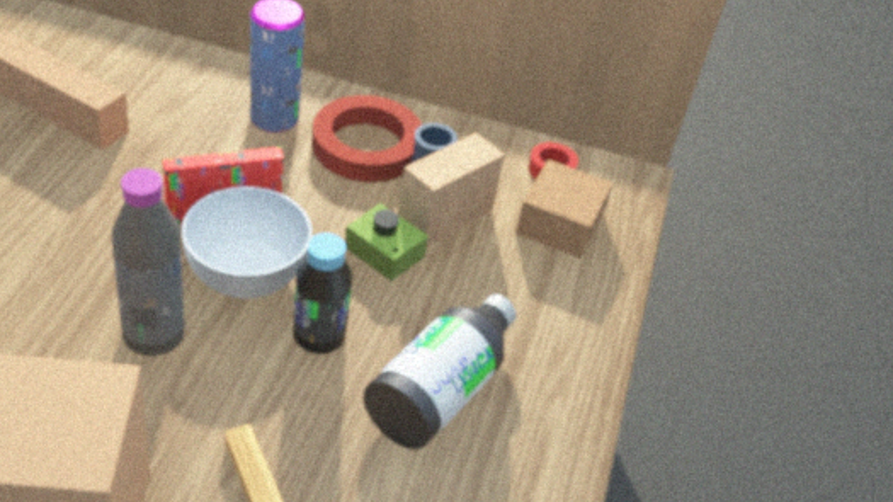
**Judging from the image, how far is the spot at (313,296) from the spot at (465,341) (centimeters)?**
12.7 cm

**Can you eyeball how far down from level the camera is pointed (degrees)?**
43 deg

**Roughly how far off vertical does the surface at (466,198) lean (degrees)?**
0 deg

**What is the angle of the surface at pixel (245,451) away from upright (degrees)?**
89 deg

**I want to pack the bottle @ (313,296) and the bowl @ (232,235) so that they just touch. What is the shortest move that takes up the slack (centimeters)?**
1.7 cm

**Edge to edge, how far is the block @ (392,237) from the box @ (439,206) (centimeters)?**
0.8 cm

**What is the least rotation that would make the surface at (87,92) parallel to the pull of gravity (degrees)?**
89 deg

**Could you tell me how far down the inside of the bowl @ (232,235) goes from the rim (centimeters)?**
4.8 cm

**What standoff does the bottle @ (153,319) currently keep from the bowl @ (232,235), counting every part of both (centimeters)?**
2.4 cm

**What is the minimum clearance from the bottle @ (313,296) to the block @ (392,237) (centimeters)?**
7.0 cm

